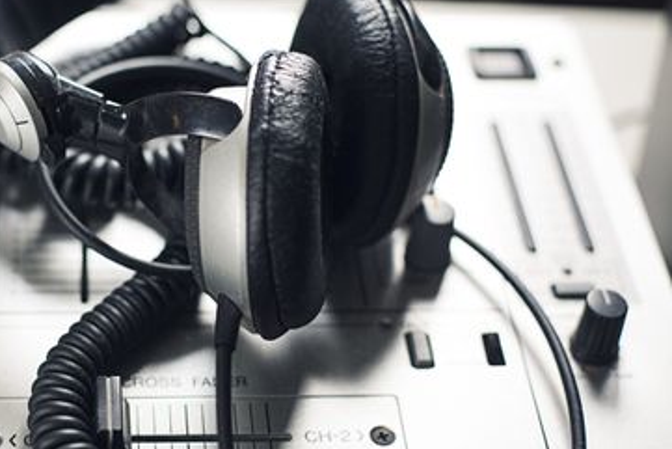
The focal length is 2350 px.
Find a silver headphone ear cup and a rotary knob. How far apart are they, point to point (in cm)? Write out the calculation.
Silver headphone ear cup: at (218, 209), depth ≈ 68.4 cm
Rotary knob: at (600, 328), depth ≈ 74.3 cm
Gap in the image plane ≈ 12.8 cm
Depth gap = 74.3 − 68.4 = 5.9 cm
Straight-line distance = √(gap in the image plane² + depth gap²) = √(12.8² + 5.9²) = 14.1 cm
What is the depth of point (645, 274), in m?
0.785
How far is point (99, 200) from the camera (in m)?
0.794
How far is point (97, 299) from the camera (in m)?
0.768
